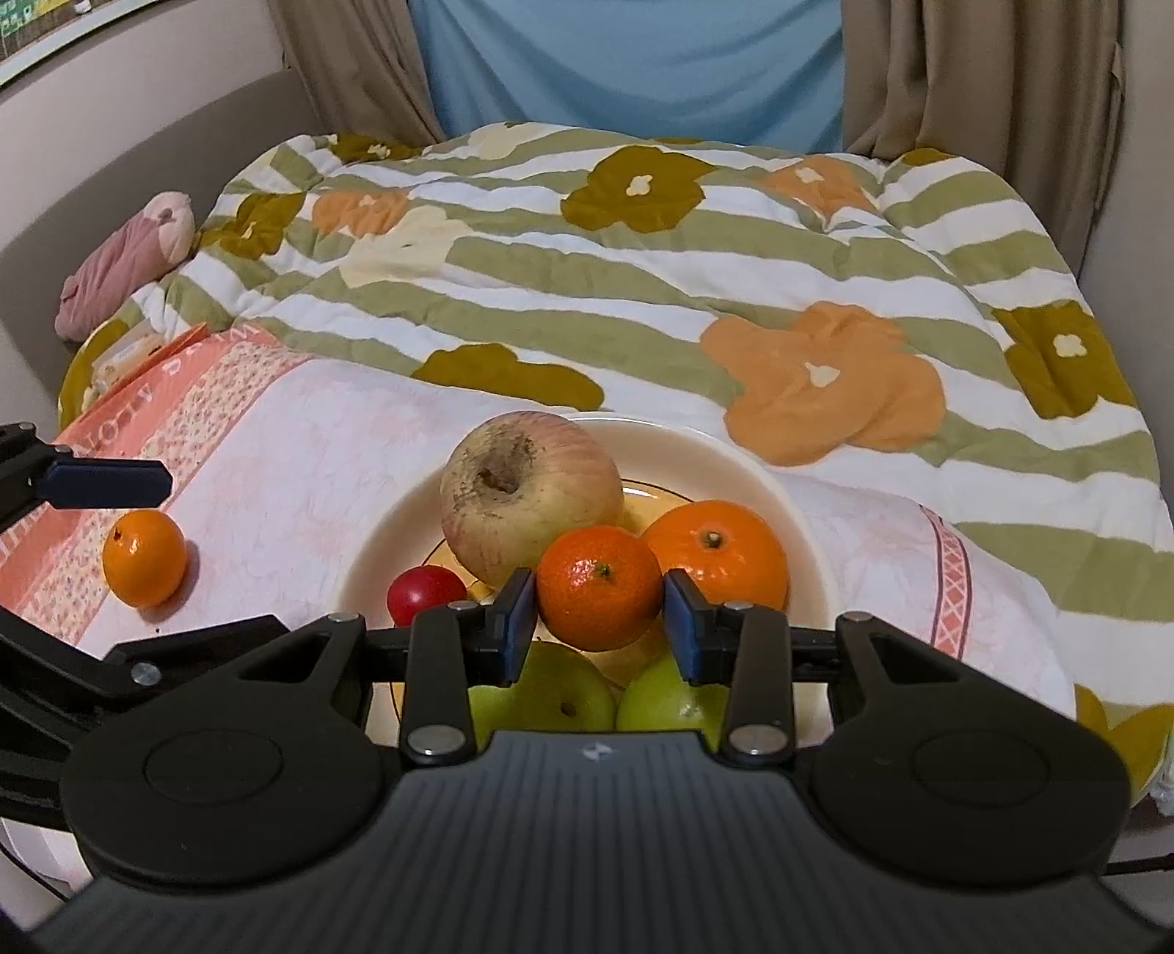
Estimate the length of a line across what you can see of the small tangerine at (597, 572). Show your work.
True size ≈ 3.2 cm
Edge pixels: (591, 526), (608, 650)
Size in the image = √((608 - 591)² + (650 - 526)²) = 125 px
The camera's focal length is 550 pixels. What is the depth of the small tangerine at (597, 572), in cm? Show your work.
Distance = focal length × true size / size in the image = 550 × 3.2 / 125 = 14.1 cm
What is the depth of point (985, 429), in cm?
46.0
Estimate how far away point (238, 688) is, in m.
0.058
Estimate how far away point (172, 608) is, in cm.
24.4
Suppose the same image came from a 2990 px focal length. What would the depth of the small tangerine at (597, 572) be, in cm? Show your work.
Distance = focal length × true size / size in the image = 2990 × 3.2 / 125 = 76.5 cm
